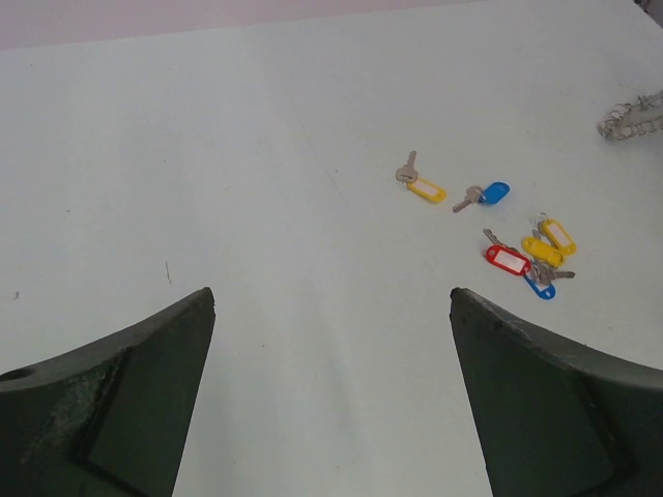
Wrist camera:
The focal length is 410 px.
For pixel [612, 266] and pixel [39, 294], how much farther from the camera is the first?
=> The depth offset of pixel [612, 266] relative to pixel [39, 294] is 3.0 inches.
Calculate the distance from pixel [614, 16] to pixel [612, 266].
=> Pixel [612, 266] lies at a distance from pixel [614, 16] of about 20.3 inches.
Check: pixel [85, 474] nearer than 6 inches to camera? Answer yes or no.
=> Yes
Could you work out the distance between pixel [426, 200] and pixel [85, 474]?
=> Straight-line distance, pixel [426, 200] to pixel [85, 474]: 17.3 inches.
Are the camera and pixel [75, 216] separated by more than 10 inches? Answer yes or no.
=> Yes
